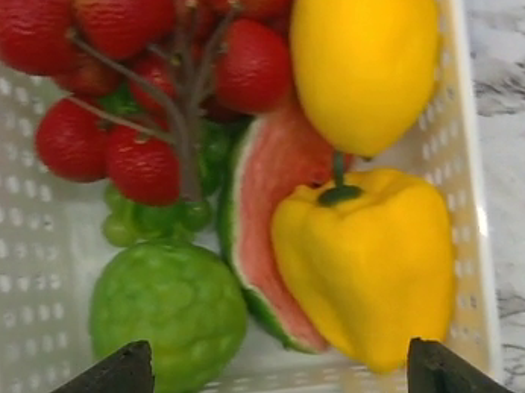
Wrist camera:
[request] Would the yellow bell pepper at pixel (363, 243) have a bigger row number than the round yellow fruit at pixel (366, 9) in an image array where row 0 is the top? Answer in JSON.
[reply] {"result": "yes"}
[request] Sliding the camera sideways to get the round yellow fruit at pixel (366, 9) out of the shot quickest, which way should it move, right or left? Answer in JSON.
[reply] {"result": "left"}
